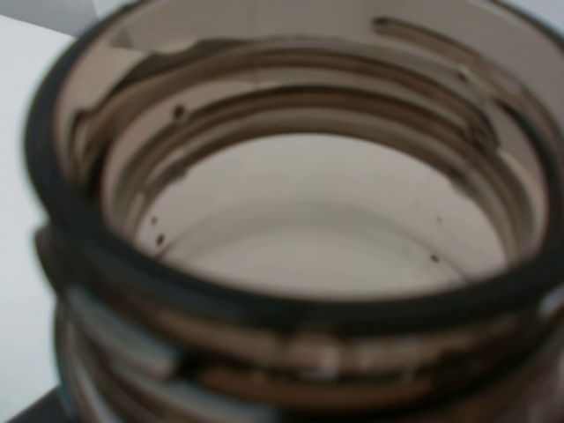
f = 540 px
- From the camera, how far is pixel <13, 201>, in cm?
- 30.7cm
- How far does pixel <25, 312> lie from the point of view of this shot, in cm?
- 26.9cm
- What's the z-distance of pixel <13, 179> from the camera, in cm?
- 31.5cm
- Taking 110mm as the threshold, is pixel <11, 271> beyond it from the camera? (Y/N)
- Y
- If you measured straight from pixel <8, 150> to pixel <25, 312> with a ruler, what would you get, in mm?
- 112mm
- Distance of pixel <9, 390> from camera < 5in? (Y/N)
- N
